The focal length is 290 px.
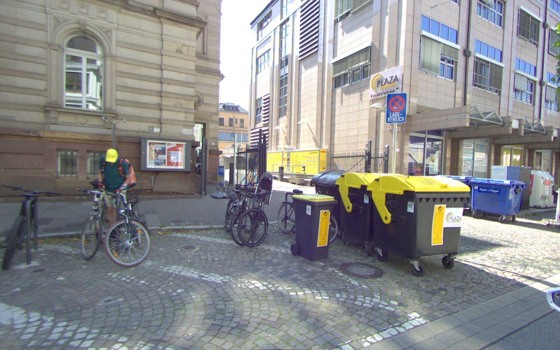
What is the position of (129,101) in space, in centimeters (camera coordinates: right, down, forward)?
(-559, -266, 1051)

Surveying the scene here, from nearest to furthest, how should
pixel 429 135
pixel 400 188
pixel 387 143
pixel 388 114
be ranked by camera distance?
1. pixel 400 188
2. pixel 388 114
3. pixel 387 143
4. pixel 429 135

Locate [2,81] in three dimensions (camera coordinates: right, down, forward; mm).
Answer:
(-8573, -2822, 8809)

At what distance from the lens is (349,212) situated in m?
5.66

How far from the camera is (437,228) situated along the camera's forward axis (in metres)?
4.48

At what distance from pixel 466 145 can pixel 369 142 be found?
9.14m

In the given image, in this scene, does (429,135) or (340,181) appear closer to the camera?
(340,181)

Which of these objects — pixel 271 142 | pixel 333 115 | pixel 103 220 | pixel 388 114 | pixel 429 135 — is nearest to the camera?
pixel 103 220

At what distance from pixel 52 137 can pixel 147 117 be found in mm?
2966

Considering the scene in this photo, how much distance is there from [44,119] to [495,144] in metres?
26.7

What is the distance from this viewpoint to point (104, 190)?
17.1 ft

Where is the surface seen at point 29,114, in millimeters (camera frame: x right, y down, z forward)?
(-8081, -1926, 9179)

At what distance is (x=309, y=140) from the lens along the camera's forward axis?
74.3 feet

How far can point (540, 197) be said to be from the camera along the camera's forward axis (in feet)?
40.6

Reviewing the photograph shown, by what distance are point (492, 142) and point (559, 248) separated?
62.4 feet

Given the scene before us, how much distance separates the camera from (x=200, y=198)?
991 centimetres

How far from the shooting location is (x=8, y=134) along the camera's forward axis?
8.88m

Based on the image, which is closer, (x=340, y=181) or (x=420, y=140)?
(x=340, y=181)

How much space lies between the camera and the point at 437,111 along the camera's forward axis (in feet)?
47.2

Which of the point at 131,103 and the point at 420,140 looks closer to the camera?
the point at 131,103

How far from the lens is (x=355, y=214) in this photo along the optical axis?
5.51m

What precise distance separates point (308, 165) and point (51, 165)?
50.3 feet

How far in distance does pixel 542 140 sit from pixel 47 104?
2692 centimetres
